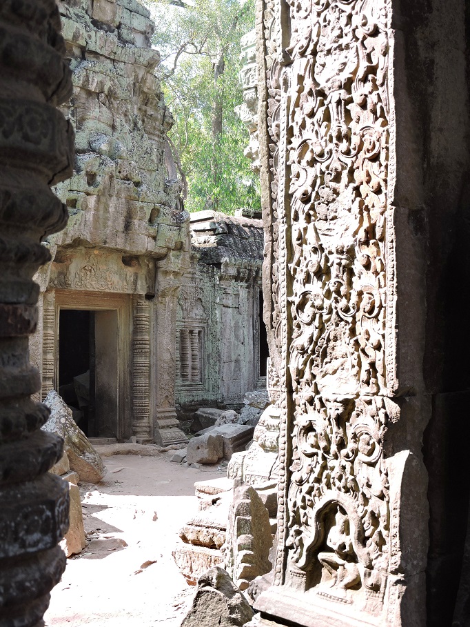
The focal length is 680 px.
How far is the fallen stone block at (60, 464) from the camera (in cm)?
680.7
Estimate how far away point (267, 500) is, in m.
5.336
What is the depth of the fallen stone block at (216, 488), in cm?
569.5
